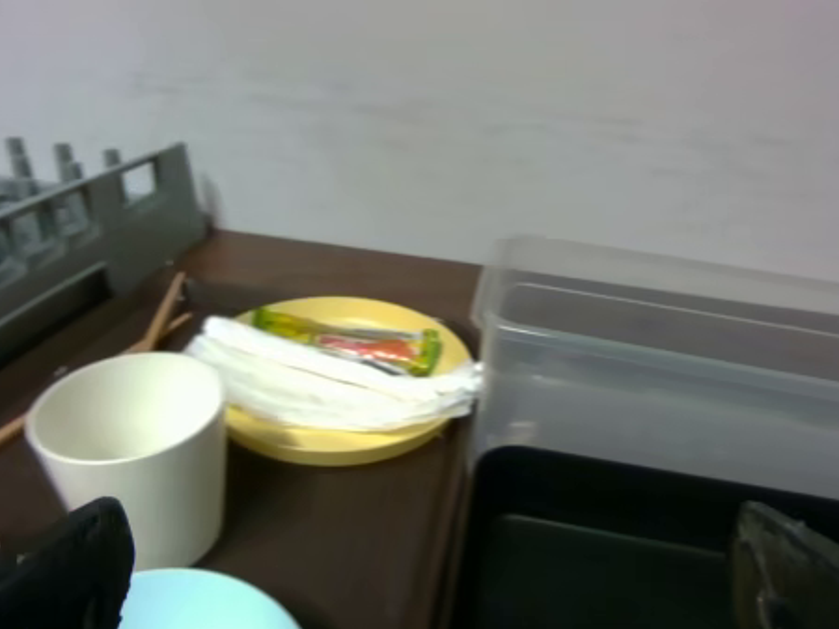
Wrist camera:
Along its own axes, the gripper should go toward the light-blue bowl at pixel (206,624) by 3.3 in to the left and 5.0 in down.
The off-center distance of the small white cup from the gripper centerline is 5.6 in to the left.
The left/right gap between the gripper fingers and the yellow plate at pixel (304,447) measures 2.8 in to the left.
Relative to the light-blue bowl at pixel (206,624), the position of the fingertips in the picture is higher.
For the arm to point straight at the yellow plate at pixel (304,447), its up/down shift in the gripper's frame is 5.4 in down.
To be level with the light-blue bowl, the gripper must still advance 3.6 in.
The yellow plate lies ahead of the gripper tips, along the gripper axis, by 8.9 in.
